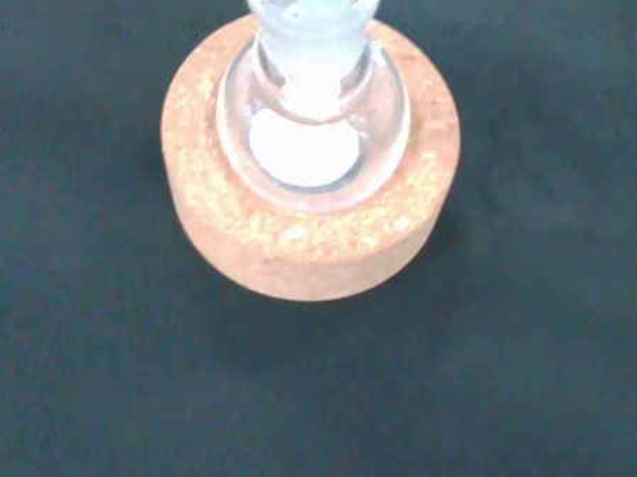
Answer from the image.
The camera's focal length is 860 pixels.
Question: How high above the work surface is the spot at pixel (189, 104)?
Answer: 3 cm.

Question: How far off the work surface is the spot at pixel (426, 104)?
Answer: 3 cm.

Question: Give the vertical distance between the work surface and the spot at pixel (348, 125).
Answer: 4 cm.

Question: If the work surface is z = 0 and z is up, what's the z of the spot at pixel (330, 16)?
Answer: 8 cm.

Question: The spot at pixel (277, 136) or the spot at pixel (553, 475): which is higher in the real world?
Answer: The spot at pixel (277, 136).

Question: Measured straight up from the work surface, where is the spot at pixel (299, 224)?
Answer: 3 cm.

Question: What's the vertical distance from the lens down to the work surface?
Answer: 23 cm.

